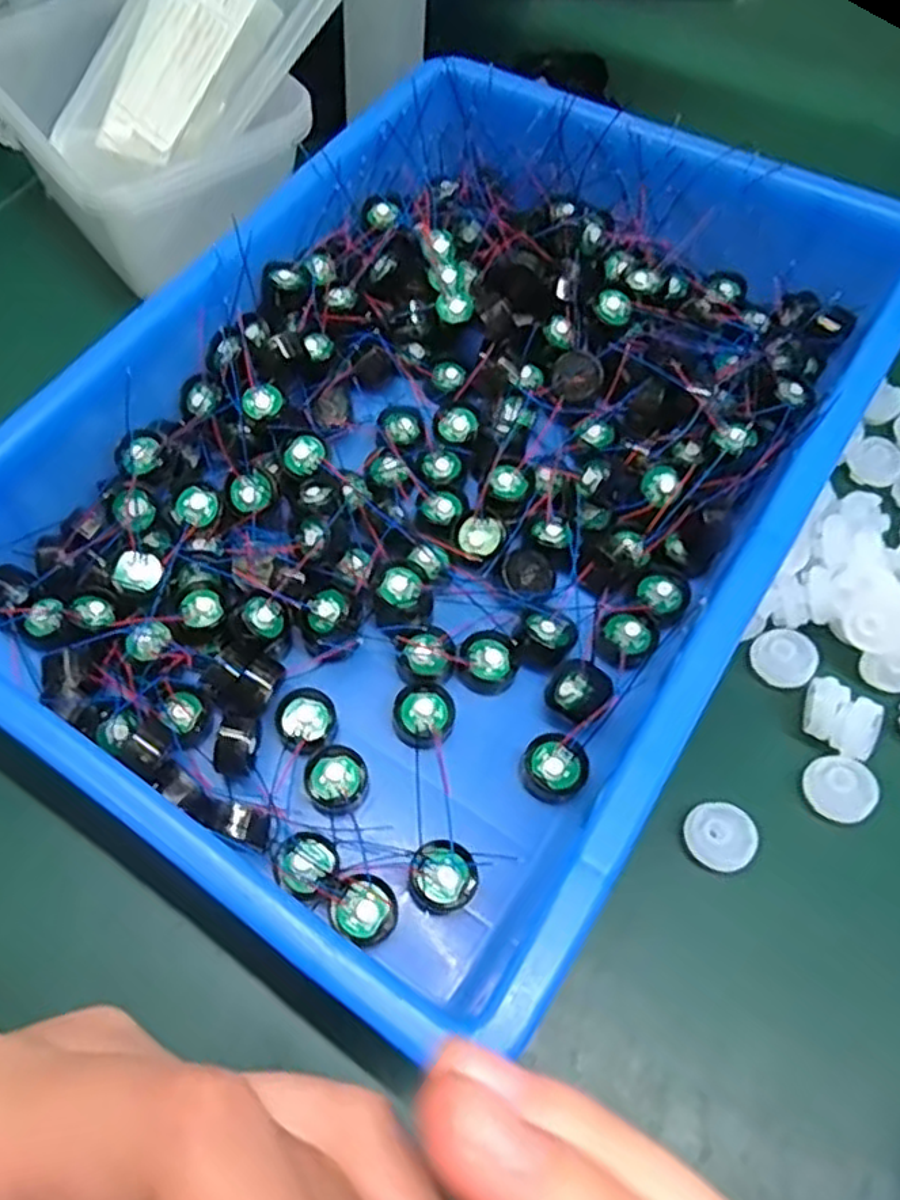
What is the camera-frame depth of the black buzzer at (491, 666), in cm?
29.4
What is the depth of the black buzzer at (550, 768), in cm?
27.6
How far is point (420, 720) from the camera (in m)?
0.282
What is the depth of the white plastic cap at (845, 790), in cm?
27.1
